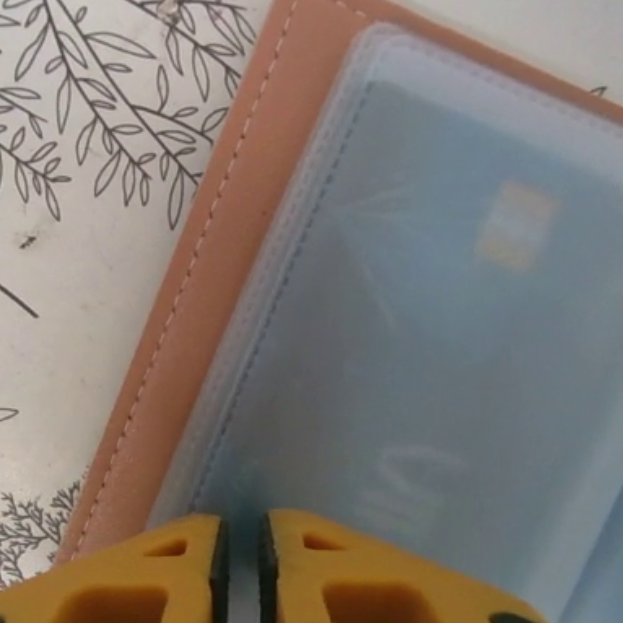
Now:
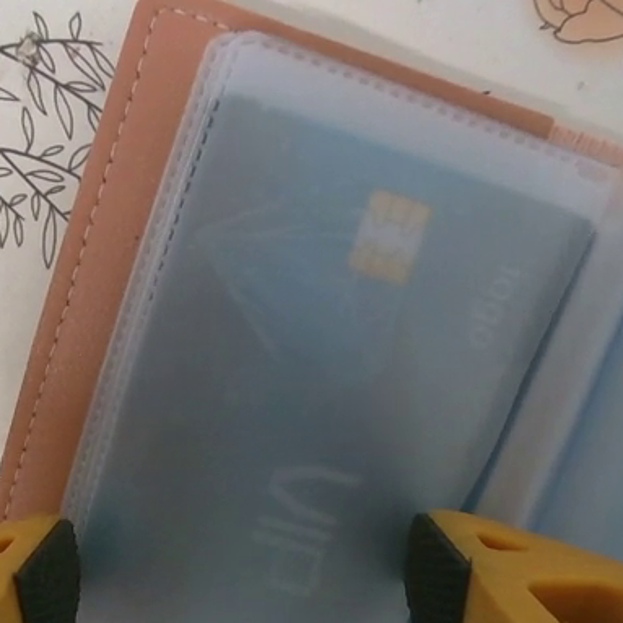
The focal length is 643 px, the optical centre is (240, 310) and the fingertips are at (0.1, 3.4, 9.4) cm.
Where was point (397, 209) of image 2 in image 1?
[526, 200]
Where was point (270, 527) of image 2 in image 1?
[373, 502]
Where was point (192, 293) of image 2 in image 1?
[326, 267]
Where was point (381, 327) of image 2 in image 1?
[500, 312]
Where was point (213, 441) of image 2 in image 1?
[334, 409]
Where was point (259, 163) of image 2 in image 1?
[400, 144]
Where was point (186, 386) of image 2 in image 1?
[312, 355]
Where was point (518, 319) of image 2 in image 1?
out of view
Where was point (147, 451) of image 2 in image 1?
[269, 418]
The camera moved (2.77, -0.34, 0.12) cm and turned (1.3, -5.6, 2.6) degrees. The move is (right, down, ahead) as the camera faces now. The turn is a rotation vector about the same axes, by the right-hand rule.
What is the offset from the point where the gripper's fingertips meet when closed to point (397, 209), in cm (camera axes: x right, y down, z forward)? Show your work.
Match in image 1: (526, 200)
Lens distortion: small
With the camera's turn undone = (526, 200) rotated by (-1.3, 5.6, -2.6) degrees = (598, 195)
Shift in x = 598 - 397 = 201 px
Pixels from centre = 598 - 240 = 358 px
Depth = (focal length * move right - pixels from centre * move ahead) / shift = (643 * 2.77 - 358 * 0.12) / 201 = (1781.11 - 42.96) / 201 = 1738.15 / 201 = 8.6 cm
Right of the camera = (x - centre x) * depth / focal length = (397 - 240) * 8.6 / 643 = 2.1 cm
Down from the camera = (y - centre y) * depth / focal length = (209 - 310) * 8.6 / 643 = -1.4 cm
Offset = (right, down, depth) - fingertips = (2.1, -1.4, 8.6) - (0.1, 3.4, 9.4) = (2.0, -4.8, -0.8) cm
If I closed now, would that point be between the fingertips? no
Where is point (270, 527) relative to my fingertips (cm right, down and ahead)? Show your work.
Match in image 1: (373, 502)
Lens distortion: small
With the camera's turn undone = (373, 502) rotated by (-1.3, 5.6, -2.6) degrees = (451, 515)
Shift in x = 451 - 270 = 181 px
Pixels from centre = 451 - 240 = 211 px
Depth = (focal length * move right - pixels from centre * move ahead) / shift = (643 * 2.77 - 211 * 0.12) / 181 = (1781.11 - 25.32) / 181 = 1755.79 / 181 = 9.7 cm
Right of the camera = (x - centre x) * depth / focal length = (270 - 240) * 9.7 / 643 = 0.5 cm
Down from the camera = (y - centre y) * depth / focal length = (527 - 310) * 9.7 / 643 = 3.3 cm
Offset = (right, down, depth) - fingertips = (0.5, 3.3, 9.7) - (0.1, 3.4, 9.4) = (0.4, -0.1, 0.3) cm
If I closed now, would that point be between the fingertips? yes
